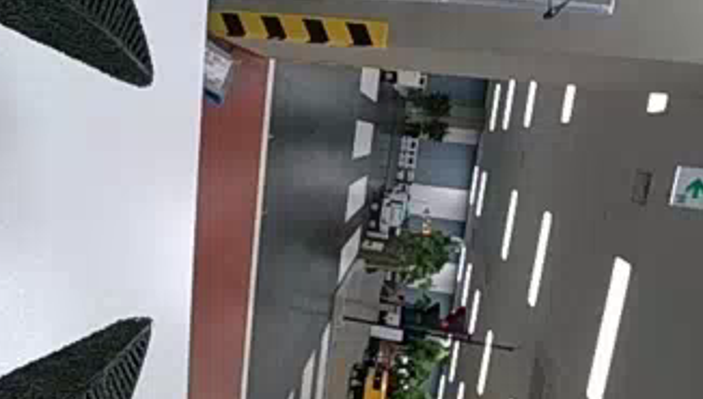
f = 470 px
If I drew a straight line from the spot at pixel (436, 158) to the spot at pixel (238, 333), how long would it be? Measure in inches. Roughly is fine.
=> Close to 429 inches.
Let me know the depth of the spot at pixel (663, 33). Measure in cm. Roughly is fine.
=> Around 174 centimetres.
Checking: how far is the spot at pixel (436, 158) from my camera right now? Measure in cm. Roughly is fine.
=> Estimated at 1333 centimetres.
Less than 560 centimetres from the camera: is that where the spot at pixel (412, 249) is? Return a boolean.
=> false
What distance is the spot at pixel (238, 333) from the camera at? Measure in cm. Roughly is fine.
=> I'd say 312 centimetres.
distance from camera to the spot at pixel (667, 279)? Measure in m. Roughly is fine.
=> Its depth is about 3.10 metres.
